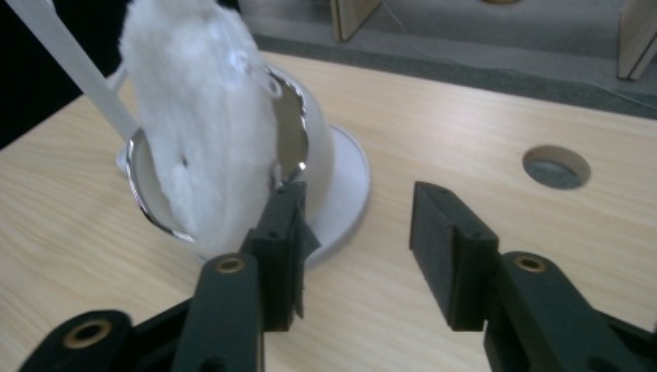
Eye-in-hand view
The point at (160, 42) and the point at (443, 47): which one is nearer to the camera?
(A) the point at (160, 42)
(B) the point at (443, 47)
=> A
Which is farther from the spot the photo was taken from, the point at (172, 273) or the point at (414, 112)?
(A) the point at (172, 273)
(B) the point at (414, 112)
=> B
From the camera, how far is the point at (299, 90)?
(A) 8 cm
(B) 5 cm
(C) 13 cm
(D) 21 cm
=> D
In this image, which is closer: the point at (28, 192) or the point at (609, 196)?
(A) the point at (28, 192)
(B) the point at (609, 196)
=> B
